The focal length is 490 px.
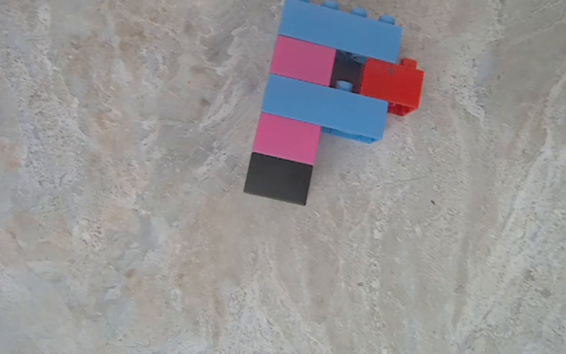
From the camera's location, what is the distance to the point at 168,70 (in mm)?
281

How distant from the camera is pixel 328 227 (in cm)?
28.1

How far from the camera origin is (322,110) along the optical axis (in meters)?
0.249

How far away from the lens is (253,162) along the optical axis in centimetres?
25.0

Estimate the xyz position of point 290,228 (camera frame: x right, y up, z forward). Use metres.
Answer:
(0.006, -0.025, 0.281)

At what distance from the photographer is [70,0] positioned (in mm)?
282

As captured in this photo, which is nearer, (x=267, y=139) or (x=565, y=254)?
(x=267, y=139)

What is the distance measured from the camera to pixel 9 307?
11.10 inches

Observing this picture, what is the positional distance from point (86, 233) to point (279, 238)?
10.2 cm

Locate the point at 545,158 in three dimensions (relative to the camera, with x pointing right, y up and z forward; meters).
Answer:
(0.157, 0.010, 0.279)

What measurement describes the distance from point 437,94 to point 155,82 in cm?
16.3

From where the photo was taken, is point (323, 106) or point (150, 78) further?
point (150, 78)

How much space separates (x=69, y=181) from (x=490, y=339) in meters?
0.246

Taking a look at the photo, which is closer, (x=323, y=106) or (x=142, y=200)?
(x=323, y=106)

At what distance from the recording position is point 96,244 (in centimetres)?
28.2

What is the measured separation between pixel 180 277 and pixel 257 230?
0.046 metres

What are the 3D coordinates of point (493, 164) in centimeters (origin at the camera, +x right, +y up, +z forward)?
(12.5, 0.7, 27.9)

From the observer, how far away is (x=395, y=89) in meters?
0.250

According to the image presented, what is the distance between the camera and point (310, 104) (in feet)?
0.818

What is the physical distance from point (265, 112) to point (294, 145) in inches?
0.85

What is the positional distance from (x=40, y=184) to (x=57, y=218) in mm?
20
